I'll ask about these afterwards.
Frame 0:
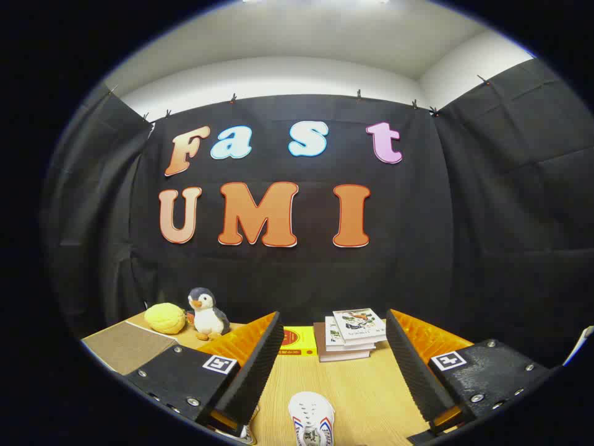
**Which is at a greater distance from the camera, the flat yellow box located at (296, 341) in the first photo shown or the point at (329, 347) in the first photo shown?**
flat yellow box located at (296, 341) in the first photo shown

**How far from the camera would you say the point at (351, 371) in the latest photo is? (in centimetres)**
38.2

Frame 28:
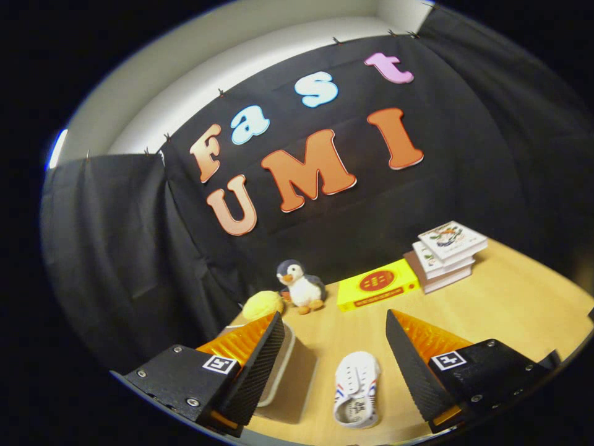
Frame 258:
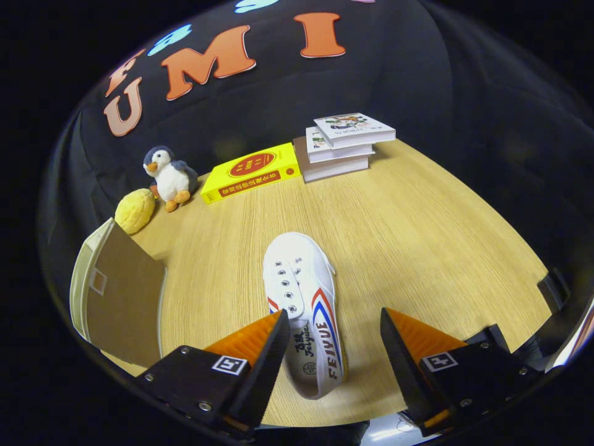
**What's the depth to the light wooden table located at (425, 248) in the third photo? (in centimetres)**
24.4

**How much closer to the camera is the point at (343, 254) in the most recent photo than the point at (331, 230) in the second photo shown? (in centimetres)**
62.3

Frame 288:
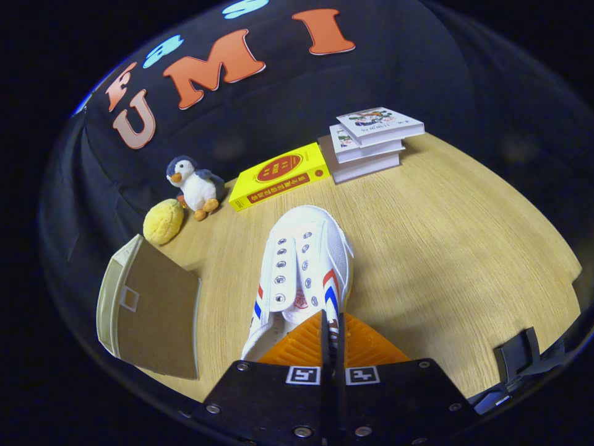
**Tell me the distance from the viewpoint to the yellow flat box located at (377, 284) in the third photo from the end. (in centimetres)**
57.7

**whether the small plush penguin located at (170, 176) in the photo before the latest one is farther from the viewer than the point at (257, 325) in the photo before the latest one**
yes

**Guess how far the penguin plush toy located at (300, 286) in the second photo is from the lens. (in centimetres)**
68.5

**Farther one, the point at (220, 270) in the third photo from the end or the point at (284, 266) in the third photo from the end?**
point at (220, 270) in the third photo from the end

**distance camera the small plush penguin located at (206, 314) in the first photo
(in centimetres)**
59.8

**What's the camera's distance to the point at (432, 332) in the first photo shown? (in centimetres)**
8.5

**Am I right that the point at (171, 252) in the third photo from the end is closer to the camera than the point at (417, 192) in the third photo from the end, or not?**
no

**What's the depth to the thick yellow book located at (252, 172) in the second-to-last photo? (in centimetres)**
49.5

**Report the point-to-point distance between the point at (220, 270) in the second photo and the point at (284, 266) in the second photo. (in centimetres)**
66.1

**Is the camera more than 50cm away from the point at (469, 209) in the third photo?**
no

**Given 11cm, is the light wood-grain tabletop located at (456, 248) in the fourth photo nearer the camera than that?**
no

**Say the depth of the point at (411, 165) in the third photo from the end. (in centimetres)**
72.3

